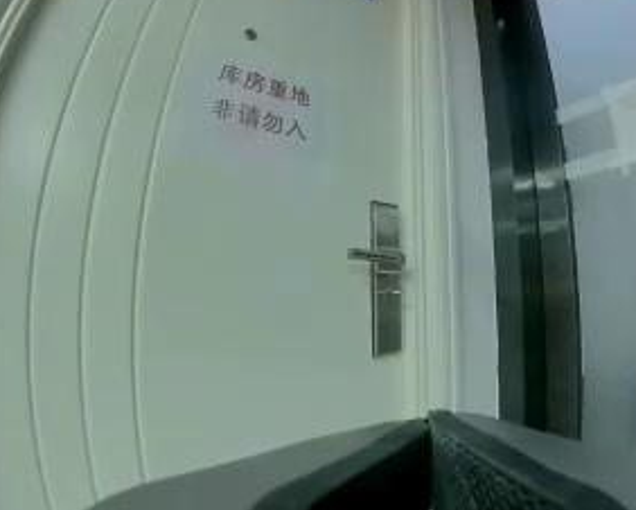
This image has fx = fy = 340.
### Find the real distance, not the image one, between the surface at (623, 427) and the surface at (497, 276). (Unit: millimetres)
Approx. 553 mm.

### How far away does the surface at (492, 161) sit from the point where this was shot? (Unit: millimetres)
Approx. 926 mm.

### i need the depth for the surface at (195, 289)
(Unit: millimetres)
Approx. 563 mm.

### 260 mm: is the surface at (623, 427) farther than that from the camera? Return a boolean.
True

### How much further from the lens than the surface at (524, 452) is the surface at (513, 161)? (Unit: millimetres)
Approx. 811 mm.

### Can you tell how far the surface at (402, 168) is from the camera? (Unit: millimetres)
Approx. 792 mm.

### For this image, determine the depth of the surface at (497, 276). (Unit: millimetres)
Approx. 870 mm.

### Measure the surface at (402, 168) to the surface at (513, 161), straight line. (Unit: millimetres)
Approx. 391 mm.

